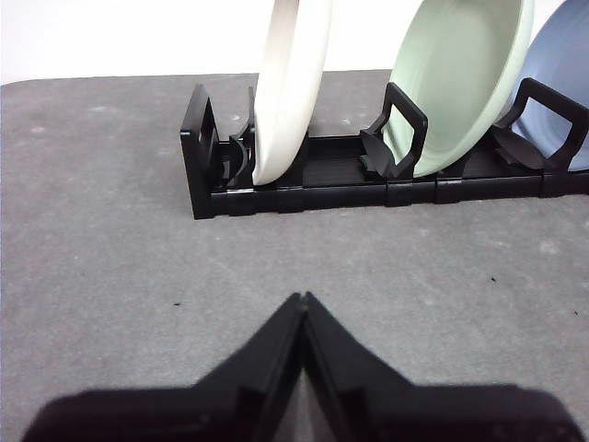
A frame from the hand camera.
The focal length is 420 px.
Left or right: where is the black plate rack @ (348, 170) relative to the jaws? Tell me briefly.
Hmm, right.

How far is the black plate rack @ (348, 170) in front of your fingers, counting only the gripper's forward direction? Tell me briefly.
Something like 30.7 cm.

